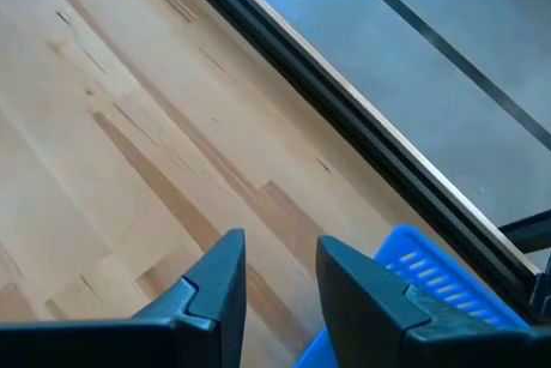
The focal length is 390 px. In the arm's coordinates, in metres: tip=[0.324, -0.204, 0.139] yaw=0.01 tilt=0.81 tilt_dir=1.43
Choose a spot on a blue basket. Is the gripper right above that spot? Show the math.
Blue basket: at (410, 255)
Going straight down, the gripper lands at: (233, 310)
Offset right in the image ≈ 0.096 m
Offset up in the image ≈ 0.027 m
Image right, in the arm's axes = (cos(yaw), sin(yaw)) = (cos(0.01), sin(0.01)) = (1.000, 0.010)
Image up, in the arm's axes = (-sin(yaw), cos(yaw)) = (-0.010, 1.000)
Move = offset right · image right + offset up · image up = 0.096 · (1.000, 0.010) + 0.027 · (-0.010, 1.000) = (0.096, 0.028) m
Target = tip + move = (0.324, -0.204) + (0.096, 0.028) = (0.420, -0.176) m
Length of the move = √(0.096² + 0.028²) = 0.100 m
Lined up (within 0.02 m)? 0.100 ≥ 0.02, so no
